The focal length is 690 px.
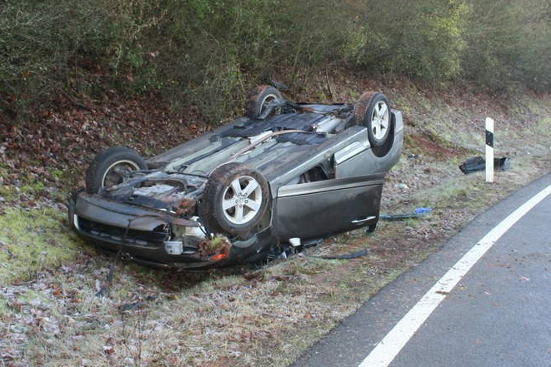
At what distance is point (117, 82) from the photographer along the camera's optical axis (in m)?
10.7

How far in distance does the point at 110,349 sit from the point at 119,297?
150 cm

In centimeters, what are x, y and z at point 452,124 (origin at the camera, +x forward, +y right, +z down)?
(1840, 479, -161)

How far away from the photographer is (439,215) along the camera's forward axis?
8.88 metres

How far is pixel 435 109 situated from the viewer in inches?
758

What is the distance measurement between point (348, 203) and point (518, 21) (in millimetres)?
19482

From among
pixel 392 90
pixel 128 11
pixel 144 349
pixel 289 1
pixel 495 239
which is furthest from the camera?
pixel 392 90

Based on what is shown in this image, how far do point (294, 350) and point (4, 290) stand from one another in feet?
8.72

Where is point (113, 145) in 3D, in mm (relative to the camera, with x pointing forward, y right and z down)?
(9410, -2203, -527)

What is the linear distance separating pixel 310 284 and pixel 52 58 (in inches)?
181

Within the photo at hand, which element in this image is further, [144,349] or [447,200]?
[447,200]

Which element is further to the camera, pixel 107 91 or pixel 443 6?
pixel 443 6

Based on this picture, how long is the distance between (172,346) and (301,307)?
1.12 meters

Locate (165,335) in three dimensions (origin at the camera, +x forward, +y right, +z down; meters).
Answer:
(4.71, -0.74, 1.03)

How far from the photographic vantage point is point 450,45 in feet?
61.7

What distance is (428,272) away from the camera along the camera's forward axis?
620cm

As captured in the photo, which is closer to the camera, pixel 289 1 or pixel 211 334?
pixel 211 334

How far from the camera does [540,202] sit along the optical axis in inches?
386

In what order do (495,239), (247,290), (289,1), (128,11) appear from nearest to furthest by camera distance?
(247,290), (495,239), (128,11), (289,1)

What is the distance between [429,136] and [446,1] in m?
5.29

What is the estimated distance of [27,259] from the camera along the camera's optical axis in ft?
20.5

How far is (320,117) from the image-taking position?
8.24m

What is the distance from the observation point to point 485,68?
2311 cm
